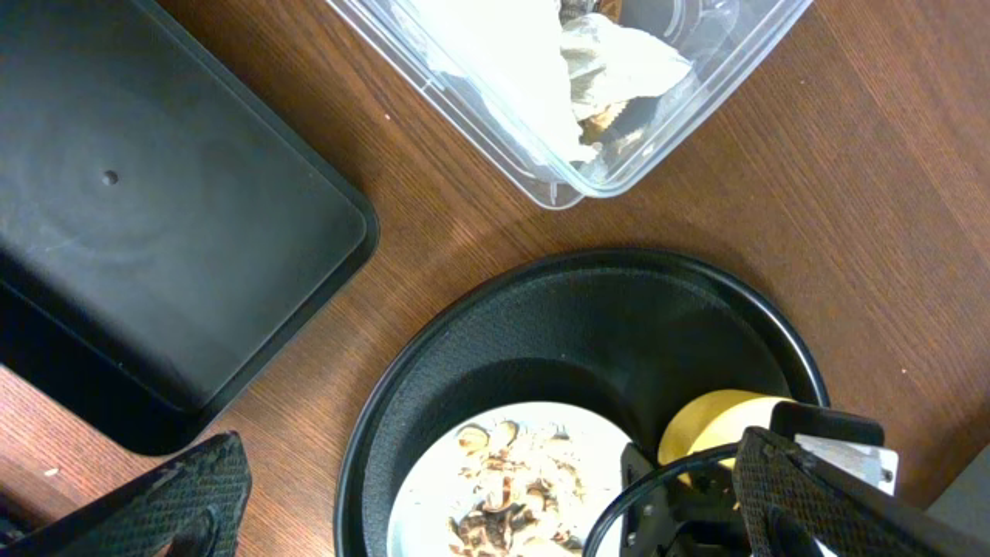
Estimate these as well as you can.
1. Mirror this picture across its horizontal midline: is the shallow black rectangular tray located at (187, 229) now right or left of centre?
Left
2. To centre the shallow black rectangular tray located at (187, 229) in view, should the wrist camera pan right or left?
Left
